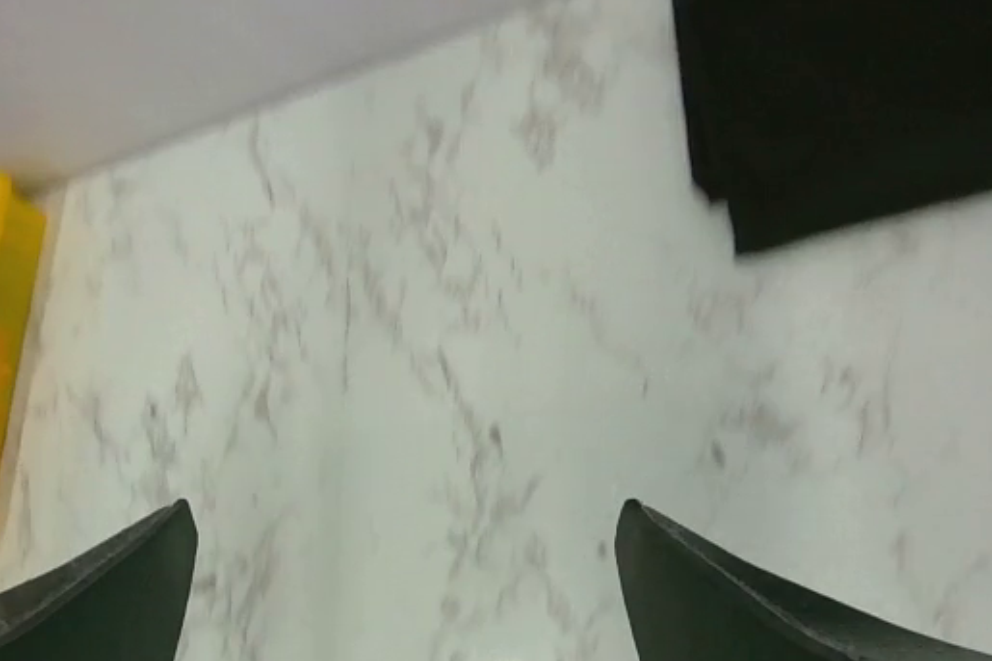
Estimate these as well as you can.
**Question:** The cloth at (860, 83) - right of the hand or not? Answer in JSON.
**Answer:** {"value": true}

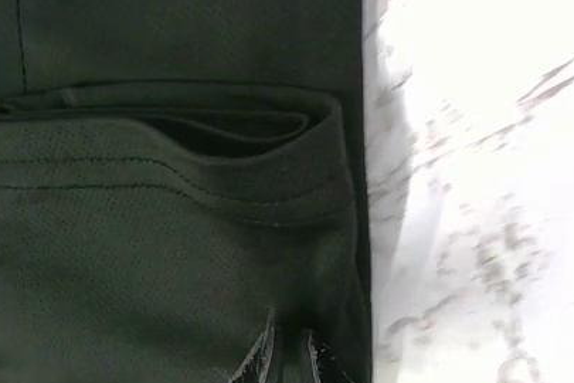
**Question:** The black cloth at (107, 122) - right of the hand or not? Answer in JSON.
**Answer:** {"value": false}

